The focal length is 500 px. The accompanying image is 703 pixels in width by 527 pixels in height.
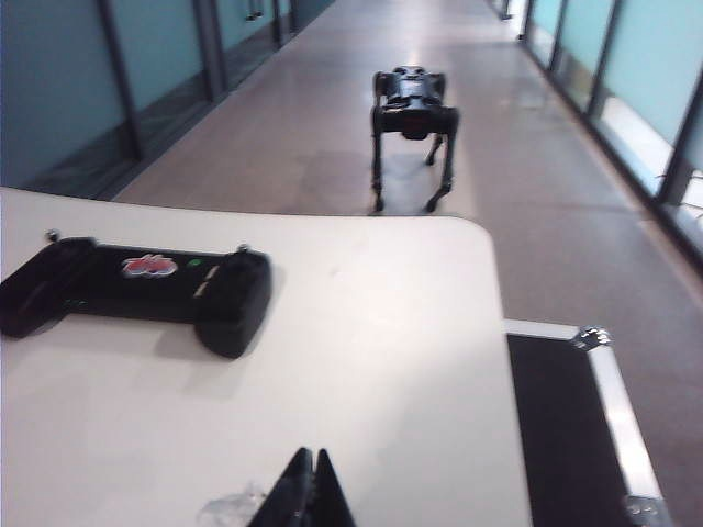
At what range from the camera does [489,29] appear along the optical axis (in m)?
5.169

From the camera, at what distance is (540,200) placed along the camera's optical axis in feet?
7.019

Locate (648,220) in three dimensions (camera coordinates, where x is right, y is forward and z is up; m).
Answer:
(1.156, 1.996, 0.166)

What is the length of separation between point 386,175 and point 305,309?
196.8 centimetres

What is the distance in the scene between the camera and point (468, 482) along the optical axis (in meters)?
0.309

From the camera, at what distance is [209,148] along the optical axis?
2607 millimetres

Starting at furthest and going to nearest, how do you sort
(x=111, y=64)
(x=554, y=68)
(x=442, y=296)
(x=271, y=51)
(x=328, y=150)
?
(x=271, y=51), (x=554, y=68), (x=328, y=150), (x=111, y=64), (x=442, y=296)

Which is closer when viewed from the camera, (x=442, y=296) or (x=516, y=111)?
(x=442, y=296)

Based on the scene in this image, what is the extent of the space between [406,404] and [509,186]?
2.049m

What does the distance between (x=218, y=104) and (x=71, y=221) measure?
9.432 ft

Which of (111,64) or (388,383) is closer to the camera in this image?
(388,383)

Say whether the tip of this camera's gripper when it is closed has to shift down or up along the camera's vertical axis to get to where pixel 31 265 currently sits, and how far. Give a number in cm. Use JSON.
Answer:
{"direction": "up", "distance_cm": 3.4}

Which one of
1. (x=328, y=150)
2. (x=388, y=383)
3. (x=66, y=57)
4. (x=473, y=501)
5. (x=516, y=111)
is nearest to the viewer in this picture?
(x=473, y=501)

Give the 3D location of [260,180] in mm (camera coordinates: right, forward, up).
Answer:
(-447, 2303, 376)

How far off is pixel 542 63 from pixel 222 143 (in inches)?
107.60

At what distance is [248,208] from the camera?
2078 mm

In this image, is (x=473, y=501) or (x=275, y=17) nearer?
(x=473, y=501)

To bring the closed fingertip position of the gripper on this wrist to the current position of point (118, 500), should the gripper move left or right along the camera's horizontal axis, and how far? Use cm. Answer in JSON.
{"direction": "left", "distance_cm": 13.4}

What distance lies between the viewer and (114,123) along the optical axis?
2.152 meters

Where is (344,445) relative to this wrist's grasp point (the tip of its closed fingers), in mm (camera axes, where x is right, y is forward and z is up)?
(0, 235, -84)

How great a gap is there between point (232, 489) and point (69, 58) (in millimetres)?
2023

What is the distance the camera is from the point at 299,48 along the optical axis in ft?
14.872

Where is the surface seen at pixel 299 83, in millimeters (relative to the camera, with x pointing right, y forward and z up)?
(-421, 3600, 1281)

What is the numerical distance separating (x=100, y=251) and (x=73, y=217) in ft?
0.495

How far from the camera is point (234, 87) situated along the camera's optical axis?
349.2cm

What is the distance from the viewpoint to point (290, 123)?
292.8 centimetres

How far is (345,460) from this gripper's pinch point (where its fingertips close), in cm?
24.3
